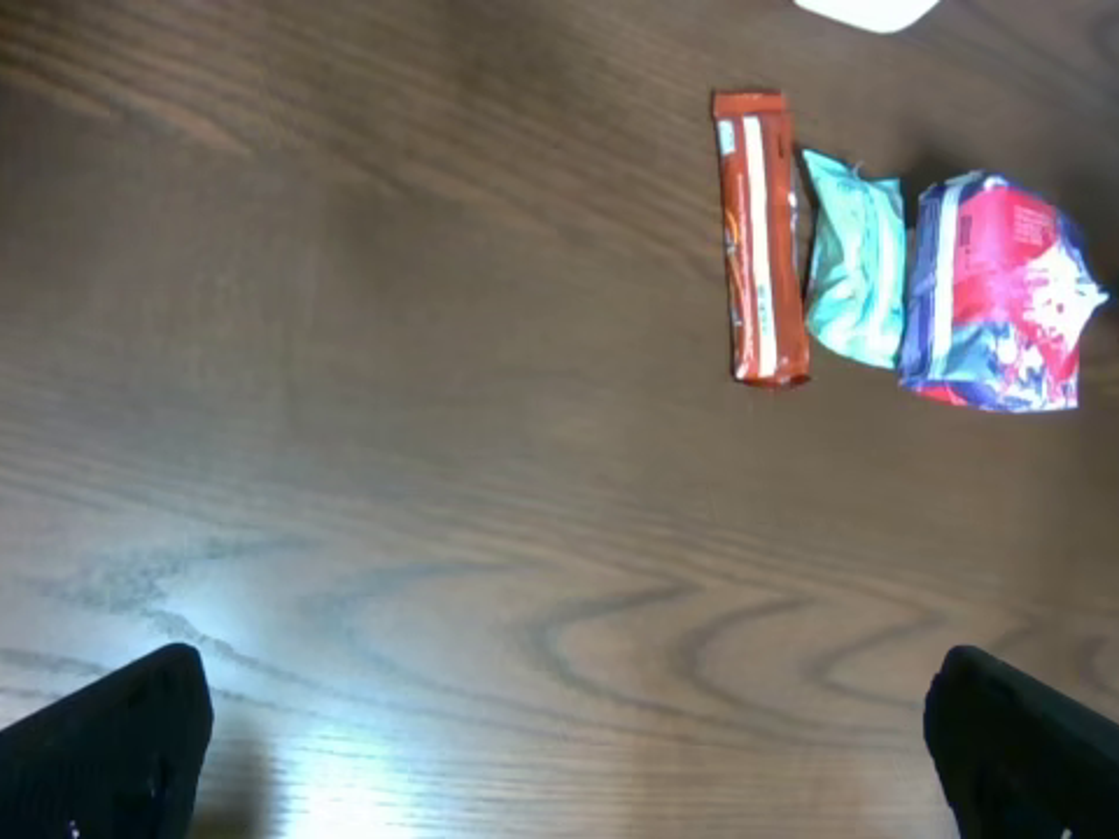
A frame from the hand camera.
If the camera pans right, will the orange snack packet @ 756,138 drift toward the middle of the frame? Yes
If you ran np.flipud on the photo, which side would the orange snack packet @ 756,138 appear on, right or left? Right
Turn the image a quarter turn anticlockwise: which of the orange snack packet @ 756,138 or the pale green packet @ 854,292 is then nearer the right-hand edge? The pale green packet
